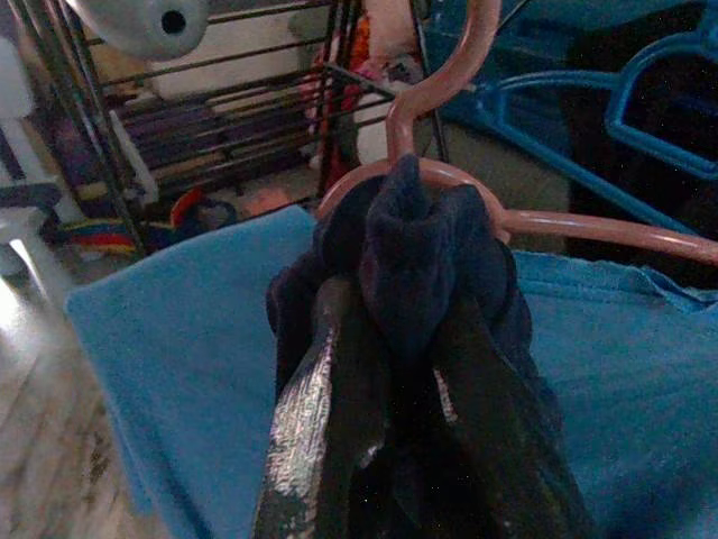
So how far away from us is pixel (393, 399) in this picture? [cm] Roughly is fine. 7 cm
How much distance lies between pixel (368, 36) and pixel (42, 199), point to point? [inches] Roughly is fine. 34 in
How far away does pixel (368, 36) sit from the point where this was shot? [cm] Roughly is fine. 111 cm
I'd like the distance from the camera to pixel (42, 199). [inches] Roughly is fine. 40 in
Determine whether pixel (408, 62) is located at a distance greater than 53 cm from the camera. yes
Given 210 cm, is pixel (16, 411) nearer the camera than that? yes
